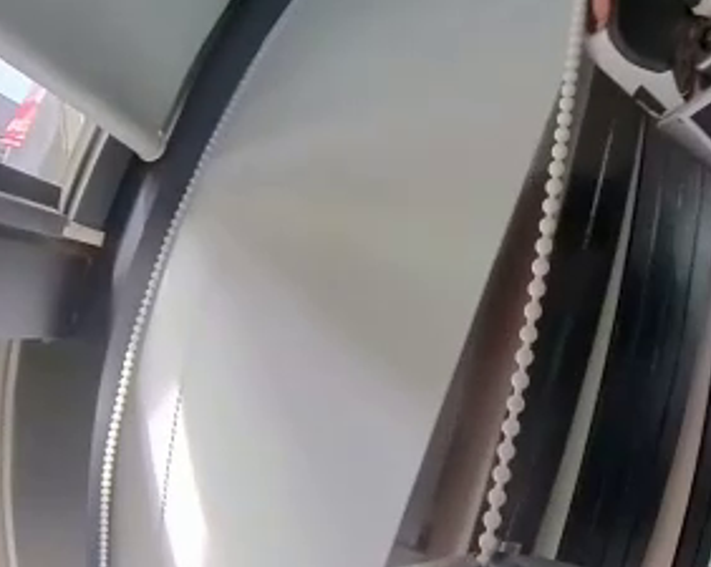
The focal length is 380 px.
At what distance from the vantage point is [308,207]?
297 millimetres

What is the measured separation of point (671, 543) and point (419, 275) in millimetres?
471

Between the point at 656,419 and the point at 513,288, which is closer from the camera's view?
the point at 513,288

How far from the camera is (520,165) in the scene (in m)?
0.269

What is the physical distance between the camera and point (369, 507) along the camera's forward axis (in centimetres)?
24.6

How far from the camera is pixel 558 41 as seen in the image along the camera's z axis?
0.920ft

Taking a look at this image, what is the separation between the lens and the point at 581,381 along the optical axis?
0.945 ft

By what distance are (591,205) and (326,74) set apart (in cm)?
25.6

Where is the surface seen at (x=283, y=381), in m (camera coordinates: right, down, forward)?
(-0.054, 0.070, 0.278)

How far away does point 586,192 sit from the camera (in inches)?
12.48

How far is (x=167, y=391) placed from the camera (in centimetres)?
29.5

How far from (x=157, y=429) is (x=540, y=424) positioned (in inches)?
12.67

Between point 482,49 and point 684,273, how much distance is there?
359 mm

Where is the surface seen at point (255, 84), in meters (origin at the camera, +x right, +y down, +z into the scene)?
(-0.088, -0.167, 0.327)

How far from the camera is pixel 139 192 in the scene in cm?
29.6

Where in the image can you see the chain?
(538, 278)
